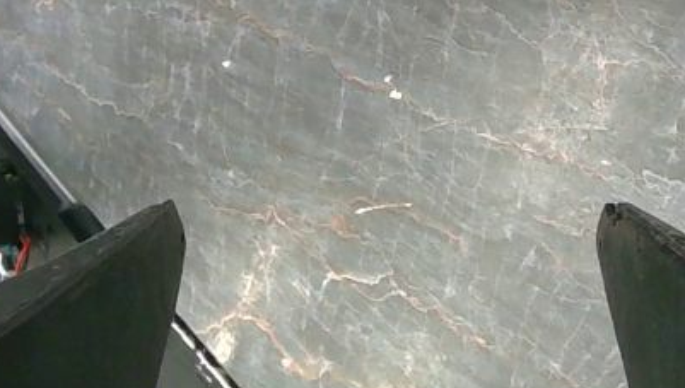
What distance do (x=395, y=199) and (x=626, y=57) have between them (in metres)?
0.123

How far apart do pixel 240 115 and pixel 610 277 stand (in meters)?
0.279

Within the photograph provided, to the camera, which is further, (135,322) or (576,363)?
(576,363)

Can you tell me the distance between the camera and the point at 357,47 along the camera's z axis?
331mm

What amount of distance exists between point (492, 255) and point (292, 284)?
123 millimetres

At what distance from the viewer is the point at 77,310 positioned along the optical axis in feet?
0.342

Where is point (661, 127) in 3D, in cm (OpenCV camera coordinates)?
(11.2, -2.3, 25.0)

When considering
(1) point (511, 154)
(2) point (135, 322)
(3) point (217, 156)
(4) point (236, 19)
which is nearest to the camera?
(2) point (135, 322)

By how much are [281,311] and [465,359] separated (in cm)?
11.3

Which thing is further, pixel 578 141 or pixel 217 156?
pixel 217 156

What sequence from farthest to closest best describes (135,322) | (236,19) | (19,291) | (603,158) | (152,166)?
(152,166)
(236,19)
(603,158)
(135,322)
(19,291)

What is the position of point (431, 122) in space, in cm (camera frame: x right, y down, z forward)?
(3.9, -3.1, 31.3)

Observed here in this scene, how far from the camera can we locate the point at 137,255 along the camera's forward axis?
0.414 ft

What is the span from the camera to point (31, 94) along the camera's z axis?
52.6cm

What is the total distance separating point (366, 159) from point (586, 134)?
0.108 meters

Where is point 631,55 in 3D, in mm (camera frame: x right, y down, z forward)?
(102, -49, 252)

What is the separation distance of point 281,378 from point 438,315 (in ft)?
0.392

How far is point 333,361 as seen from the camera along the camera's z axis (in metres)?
0.382

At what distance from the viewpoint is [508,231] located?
0.300 metres

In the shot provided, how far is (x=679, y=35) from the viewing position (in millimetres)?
240

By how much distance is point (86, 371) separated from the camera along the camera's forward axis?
10.8cm

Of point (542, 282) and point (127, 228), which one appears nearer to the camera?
point (127, 228)

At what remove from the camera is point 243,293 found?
41.9 cm
